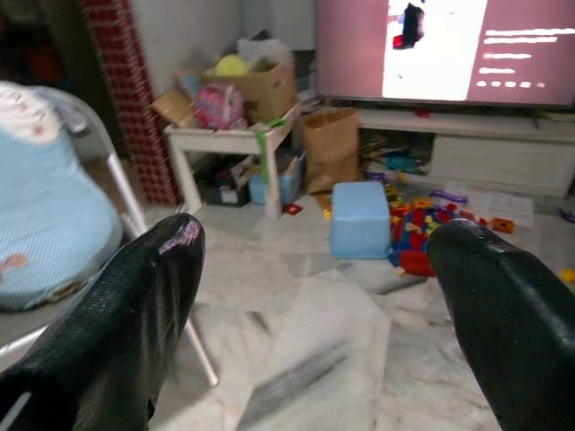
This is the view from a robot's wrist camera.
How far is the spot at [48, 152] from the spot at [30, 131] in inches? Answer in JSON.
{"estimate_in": 2.1}

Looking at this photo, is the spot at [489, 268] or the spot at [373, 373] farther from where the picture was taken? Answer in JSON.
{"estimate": "spot at [373, 373]"}

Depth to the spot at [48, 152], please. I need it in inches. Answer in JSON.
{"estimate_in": 30.6}

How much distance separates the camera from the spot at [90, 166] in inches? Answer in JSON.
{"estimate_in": 35.1}

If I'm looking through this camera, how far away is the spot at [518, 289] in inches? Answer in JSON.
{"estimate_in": 2.6}

